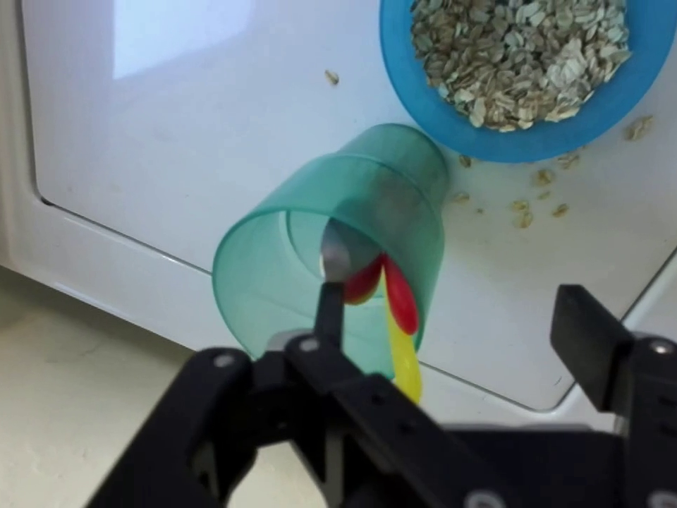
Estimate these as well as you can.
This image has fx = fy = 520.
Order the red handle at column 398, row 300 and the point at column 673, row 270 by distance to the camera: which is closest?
the red handle at column 398, row 300
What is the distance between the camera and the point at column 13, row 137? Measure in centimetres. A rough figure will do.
40 cm
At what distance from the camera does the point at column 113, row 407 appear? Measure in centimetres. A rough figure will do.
46 cm
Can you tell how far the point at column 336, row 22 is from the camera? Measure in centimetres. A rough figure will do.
28 cm
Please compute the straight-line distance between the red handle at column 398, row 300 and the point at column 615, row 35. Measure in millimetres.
162 mm
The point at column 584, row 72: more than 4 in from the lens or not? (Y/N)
Y
